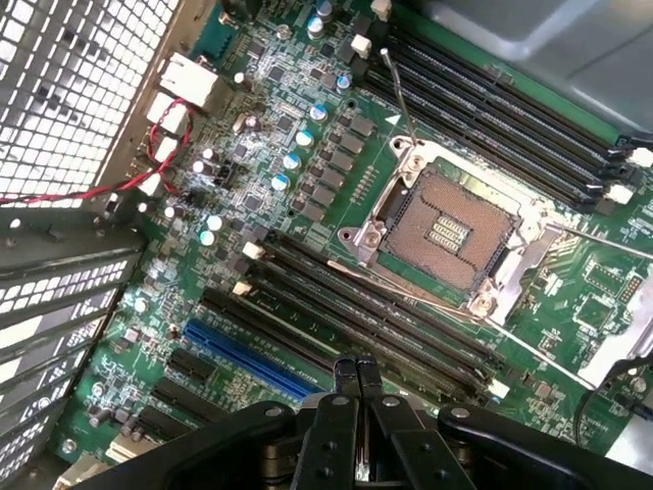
### How far back from the lens is the bare processor socket at [449, 230]? (Unit: m) Just the number.
0.216

### Estimate the camera's range to the spot at pixel [543, 384]. (Unit: m) Just the number.
0.221

### how far is it the spot at pixel [573, 356] to the bare processor socket at [449, 230]
(Unit: m) Just the number.
0.099

### Please tell me the depth of the spot at pixel [521, 102] as seen from the camera. (Unit: m) Just the number.
0.203

